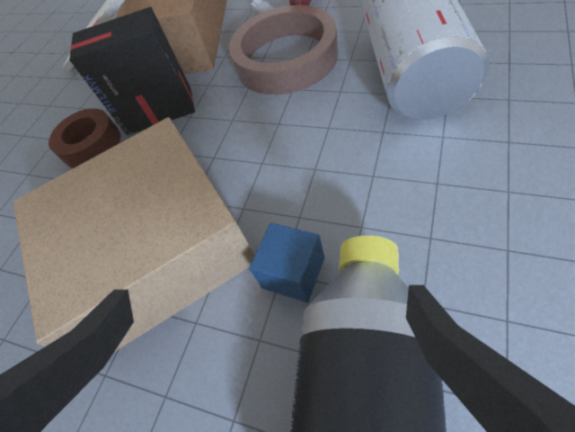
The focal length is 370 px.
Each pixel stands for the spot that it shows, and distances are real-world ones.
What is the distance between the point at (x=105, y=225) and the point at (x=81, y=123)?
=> 168 mm
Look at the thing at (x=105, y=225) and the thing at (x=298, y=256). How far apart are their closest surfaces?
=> 10 mm
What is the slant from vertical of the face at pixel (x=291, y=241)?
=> 90 degrees
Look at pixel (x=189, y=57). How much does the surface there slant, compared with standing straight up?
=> 0 degrees
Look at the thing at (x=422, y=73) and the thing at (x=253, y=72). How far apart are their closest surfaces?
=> 25 mm
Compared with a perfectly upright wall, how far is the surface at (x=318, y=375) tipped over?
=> 53 degrees
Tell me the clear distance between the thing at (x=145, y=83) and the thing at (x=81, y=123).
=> 6 mm
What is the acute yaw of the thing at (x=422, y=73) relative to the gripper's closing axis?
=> 88 degrees
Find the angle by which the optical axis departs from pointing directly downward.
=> 34 degrees
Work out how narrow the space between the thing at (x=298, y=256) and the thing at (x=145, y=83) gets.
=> 164 mm
